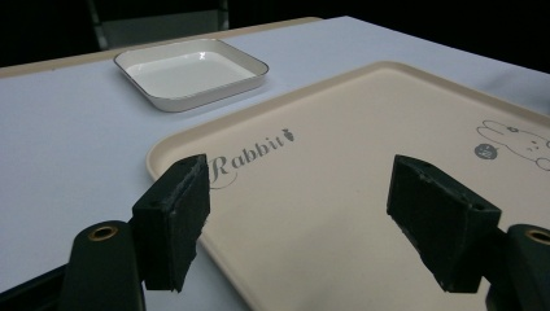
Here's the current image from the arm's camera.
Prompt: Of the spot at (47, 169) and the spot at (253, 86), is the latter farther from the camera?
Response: Yes.

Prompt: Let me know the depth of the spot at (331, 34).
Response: 55.3 cm.

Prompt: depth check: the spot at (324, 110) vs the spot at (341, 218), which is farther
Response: The spot at (324, 110).

